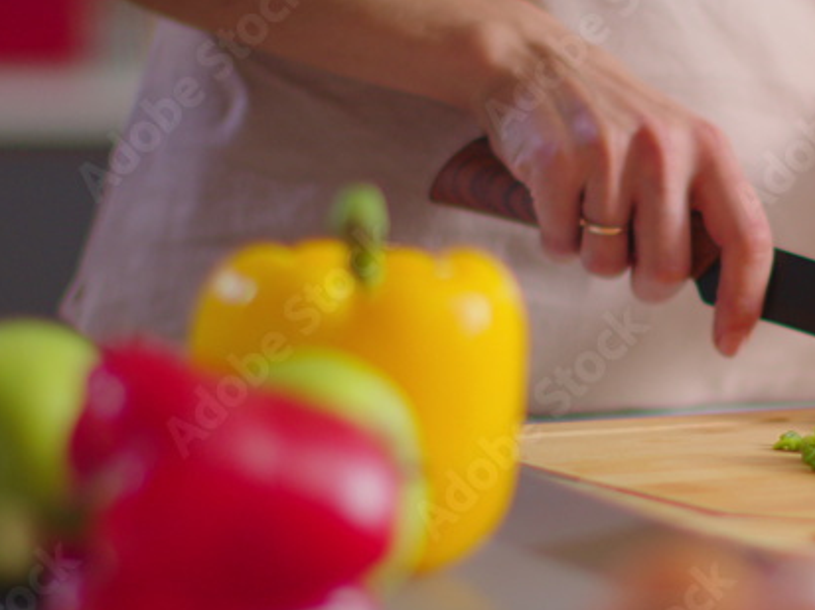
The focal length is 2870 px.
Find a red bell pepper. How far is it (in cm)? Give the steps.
Pixel: (212, 508)
Edges: (70, 547), (397, 468)
Apparent size = √((397 - 70)² + (547 - 468)²) = 336 px
True size ≈ 8.4 cm
Depth = focal length · true size / apparent size = 2870 · 8.4 / 336 = 71.8 cm
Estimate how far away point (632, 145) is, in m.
1.02
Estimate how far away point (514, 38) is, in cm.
106.8
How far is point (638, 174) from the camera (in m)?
1.02
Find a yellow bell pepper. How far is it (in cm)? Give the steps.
Pixel: (397, 336)
Edges: (251, 245), (516, 451)
Apparent size = √((516 - 251)² + (451 - 245)²) = 336 px
True size ≈ 9.8 cm
Depth = focal length · true size / apparent size = 2870 · 9.8 / 336 = 83.7 cm
